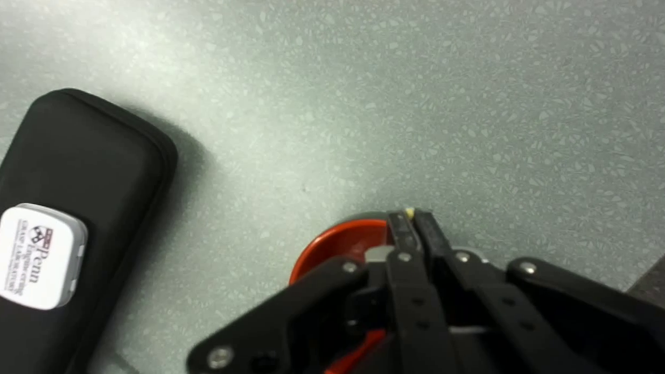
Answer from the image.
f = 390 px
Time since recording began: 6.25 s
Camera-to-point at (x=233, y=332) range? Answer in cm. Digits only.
9.3
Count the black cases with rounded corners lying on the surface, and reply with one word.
One
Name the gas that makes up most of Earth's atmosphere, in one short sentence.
Nitrogen makes up most of Earth's atmosphere.
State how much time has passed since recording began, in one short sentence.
6.25 s have passed since recording began.
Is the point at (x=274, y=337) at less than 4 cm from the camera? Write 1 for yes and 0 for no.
0
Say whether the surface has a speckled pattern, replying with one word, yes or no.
Yes
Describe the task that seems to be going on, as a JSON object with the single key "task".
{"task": "using a gripper to handle something at a round red-orange container"}
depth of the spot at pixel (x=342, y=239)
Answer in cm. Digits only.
20.8
